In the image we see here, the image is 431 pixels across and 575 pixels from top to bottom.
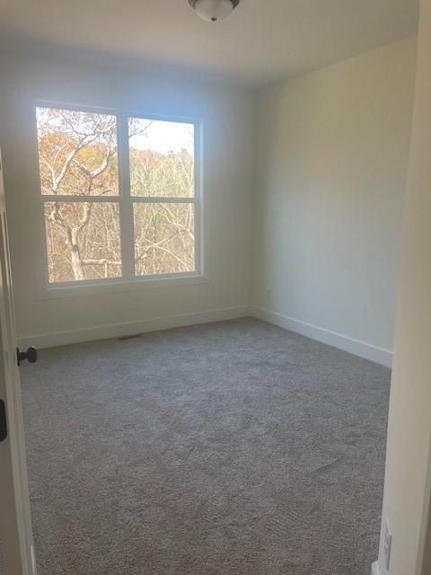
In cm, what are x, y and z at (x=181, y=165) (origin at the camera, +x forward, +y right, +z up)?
(461, -39, 139)

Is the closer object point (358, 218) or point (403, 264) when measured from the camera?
point (403, 264)

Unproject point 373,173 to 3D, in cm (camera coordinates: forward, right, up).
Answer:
(356, 140, 100)

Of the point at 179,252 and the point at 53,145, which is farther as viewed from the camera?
the point at 179,252

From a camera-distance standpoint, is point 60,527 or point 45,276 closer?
point 60,527

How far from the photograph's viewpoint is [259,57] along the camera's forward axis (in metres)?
3.60

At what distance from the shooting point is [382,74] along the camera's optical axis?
338 cm

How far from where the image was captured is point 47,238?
13.0 ft

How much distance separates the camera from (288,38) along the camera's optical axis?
125 inches

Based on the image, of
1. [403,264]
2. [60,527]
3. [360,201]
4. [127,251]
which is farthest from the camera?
[127,251]

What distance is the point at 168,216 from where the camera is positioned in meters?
4.61

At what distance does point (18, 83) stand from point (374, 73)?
311cm

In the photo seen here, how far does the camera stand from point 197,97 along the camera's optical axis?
14.6ft

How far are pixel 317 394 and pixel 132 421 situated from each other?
1.36m

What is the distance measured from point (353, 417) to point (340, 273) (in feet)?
5.45

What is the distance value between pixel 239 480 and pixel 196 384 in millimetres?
1207

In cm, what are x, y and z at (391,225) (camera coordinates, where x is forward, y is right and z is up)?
(346, 151, 54)

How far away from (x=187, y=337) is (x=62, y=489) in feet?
8.09

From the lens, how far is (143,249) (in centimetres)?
450

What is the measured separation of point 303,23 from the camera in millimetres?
2910

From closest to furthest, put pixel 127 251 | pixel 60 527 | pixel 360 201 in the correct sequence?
pixel 60 527, pixel 360 201, pixel 127 251

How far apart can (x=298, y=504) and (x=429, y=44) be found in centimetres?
184

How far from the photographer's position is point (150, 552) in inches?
63.6
